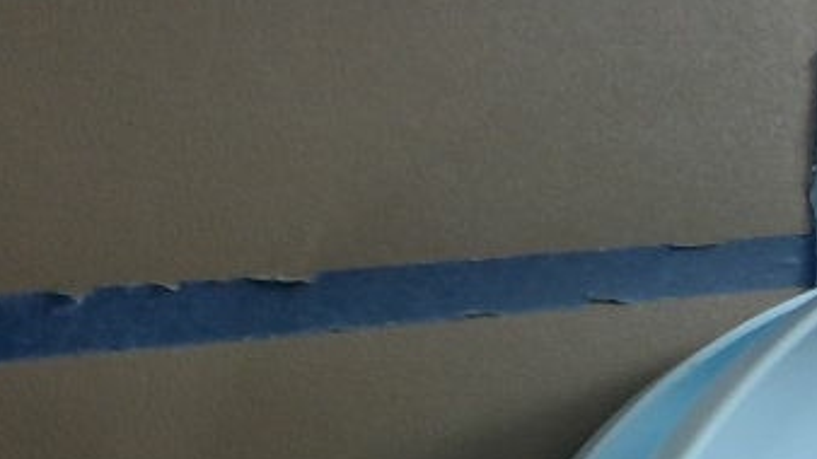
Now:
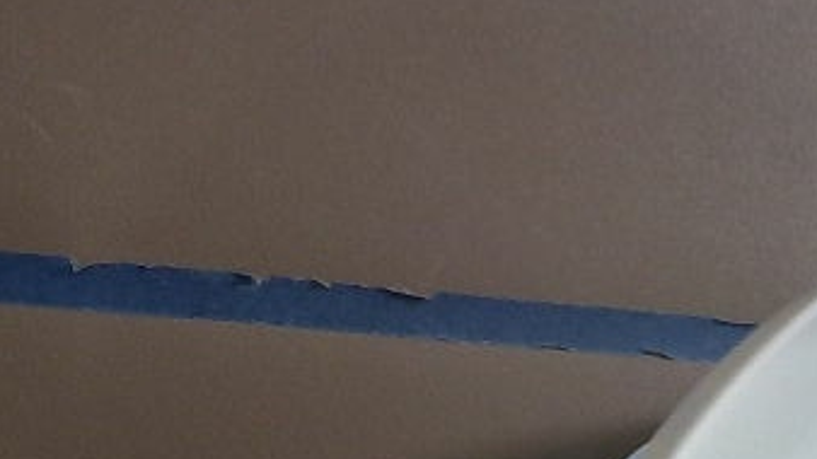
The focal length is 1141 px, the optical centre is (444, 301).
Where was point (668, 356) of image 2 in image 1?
[619, 301]
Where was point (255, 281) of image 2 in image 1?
[74, 298]
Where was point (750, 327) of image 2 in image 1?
[711, 247]
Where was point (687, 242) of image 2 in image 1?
[624, 156]
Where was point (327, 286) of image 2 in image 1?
[174, 288]
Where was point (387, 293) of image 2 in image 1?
[255, 284]
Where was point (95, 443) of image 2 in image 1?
out of view
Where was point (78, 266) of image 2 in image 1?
out of view
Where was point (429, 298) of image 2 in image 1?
[310, 281]
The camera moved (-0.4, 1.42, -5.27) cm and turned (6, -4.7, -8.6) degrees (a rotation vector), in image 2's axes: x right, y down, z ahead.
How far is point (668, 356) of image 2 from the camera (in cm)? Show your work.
Match in image 1: (619, 301)
Lens distortion: small
With the camera's turn undone = (619, 301) rotated by (-6, 4.7, 8.6) degrees = (706, 456)
Disparity in y = 456 - 356 = 100 px
Pixels from centre = 456 - 301 = 155 px
Depth = (focal length * move down - pixels from centre * move ahead) / disparity = (1141 * 1.42 - 155 * (-5.27)) / 100 = (1620.22 - (-816.85)) / 100 = 2437.07 / 100 = 24.4 cm
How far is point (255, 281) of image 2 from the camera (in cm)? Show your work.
Match in image 1: (74, 298)
Lens distortion: small
With the camera's turn undone = (74, 298) rotated by (-6, 4.7, 8.6) degrees = (169, 369)
Disparity in y = 369 - 281 = 88 px
Pixels from centre = 369 - 301 = 68 px
Depth = (focal length * move down - pixels from centre * move ahead) / disparity = (1141 * 1.42 - 68 * (-5.27)) / 88 = (1620.22 - (-358.36)) / 88 = 1978.58 / 88 = 22.5 cm
